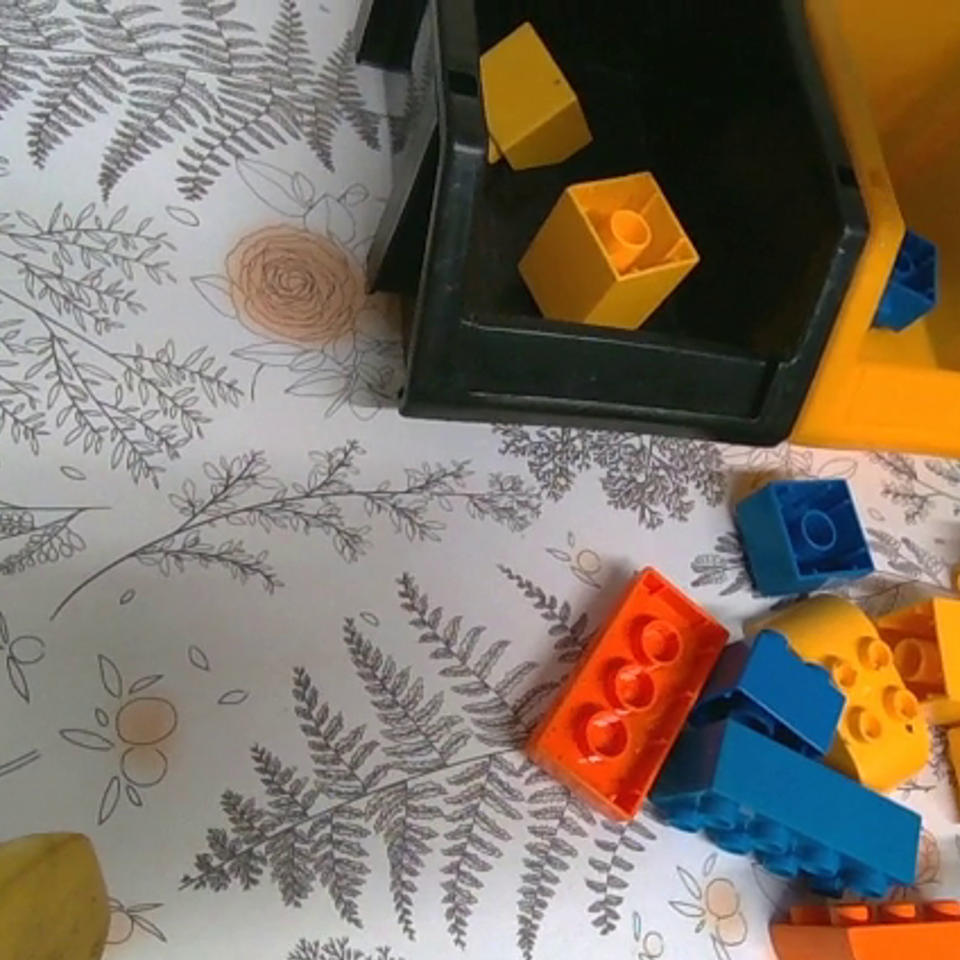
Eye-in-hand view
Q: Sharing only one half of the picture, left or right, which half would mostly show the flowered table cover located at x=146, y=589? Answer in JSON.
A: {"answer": "left"}
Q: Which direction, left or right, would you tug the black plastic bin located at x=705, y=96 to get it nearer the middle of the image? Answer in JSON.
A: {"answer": "left"}
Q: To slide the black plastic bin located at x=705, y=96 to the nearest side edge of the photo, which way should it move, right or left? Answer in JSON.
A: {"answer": "right"}
